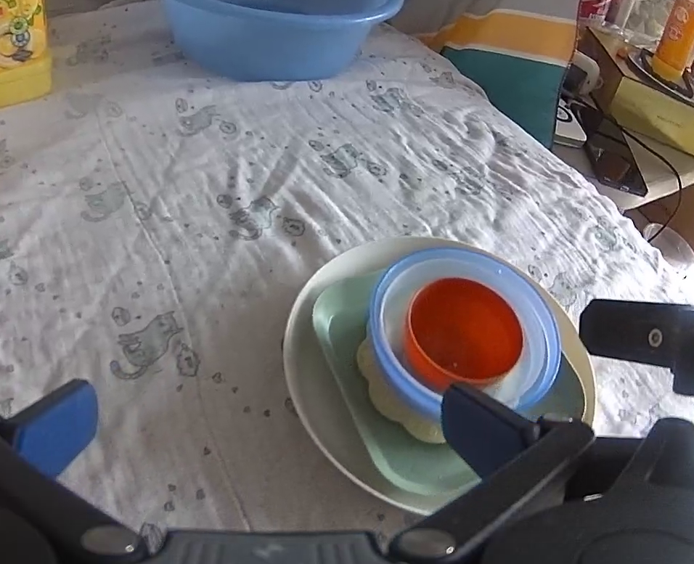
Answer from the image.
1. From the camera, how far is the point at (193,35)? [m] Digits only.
0.460
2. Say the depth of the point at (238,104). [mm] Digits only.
470
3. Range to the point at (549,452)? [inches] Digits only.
3.5
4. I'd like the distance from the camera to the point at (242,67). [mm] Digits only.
479
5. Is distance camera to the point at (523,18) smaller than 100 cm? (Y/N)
Y
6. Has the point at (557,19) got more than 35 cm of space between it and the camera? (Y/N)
Y
